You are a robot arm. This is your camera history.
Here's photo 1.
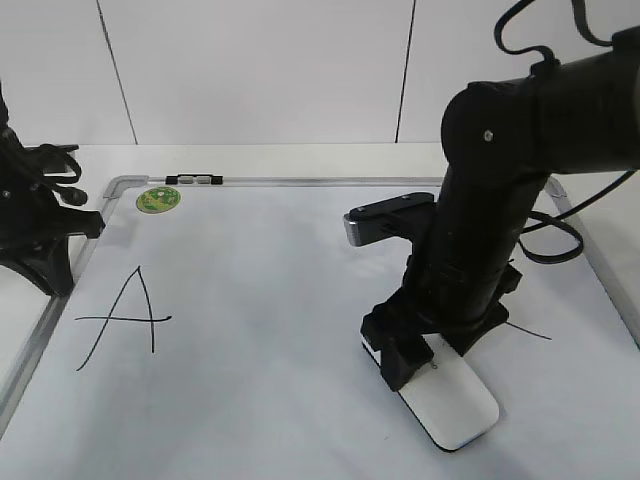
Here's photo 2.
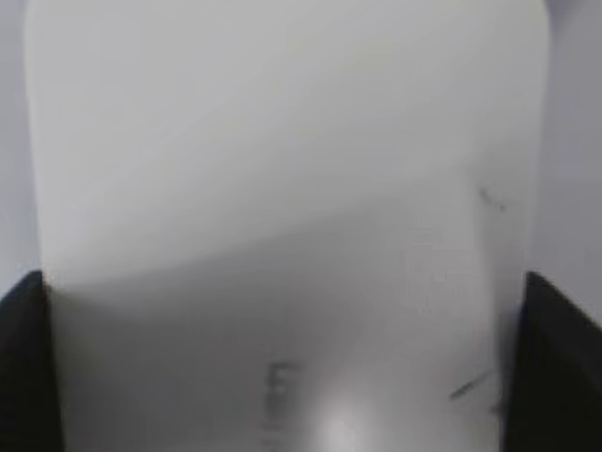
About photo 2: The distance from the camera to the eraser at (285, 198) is 10.0 cm.
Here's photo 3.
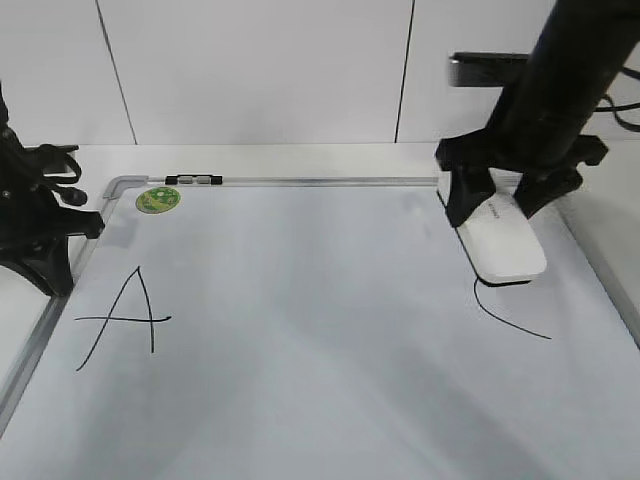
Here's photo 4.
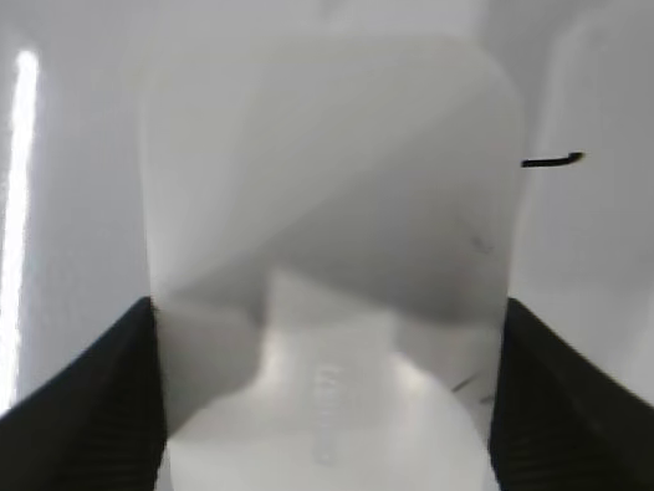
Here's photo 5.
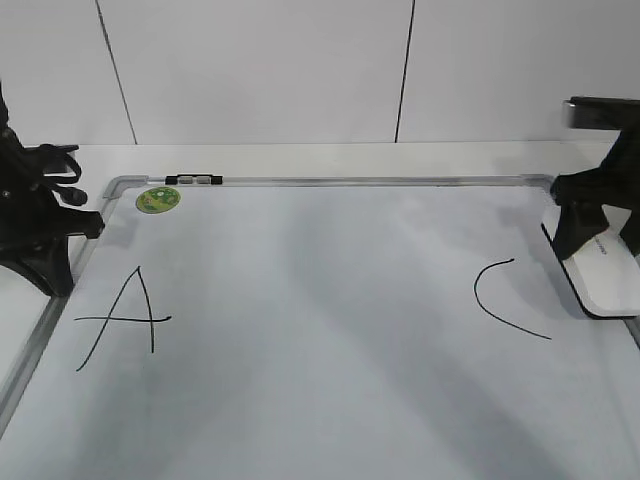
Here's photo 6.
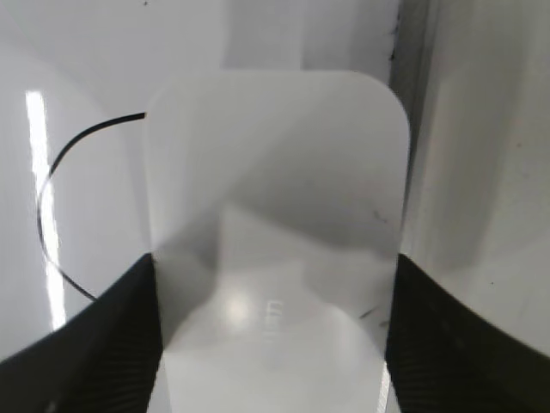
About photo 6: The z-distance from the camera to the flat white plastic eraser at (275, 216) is 10.0 cm.
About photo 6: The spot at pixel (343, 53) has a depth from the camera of 15.5 cm.
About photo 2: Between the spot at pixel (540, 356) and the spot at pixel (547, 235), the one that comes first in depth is the spot at pixel (540, 356).
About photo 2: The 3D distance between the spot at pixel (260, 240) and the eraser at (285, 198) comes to 0.6 cm.
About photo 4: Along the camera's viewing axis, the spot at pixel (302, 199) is 9.9 cm out.
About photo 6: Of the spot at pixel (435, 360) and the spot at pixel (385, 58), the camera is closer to the spot at pixel (435, 360).
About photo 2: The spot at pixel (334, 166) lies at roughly 9.9 cm from the camera.
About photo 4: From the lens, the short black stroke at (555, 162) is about 19.8 cm away.
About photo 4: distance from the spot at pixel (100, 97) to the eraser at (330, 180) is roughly 14.4 cm
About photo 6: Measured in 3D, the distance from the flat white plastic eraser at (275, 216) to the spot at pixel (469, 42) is 10.6 cm.
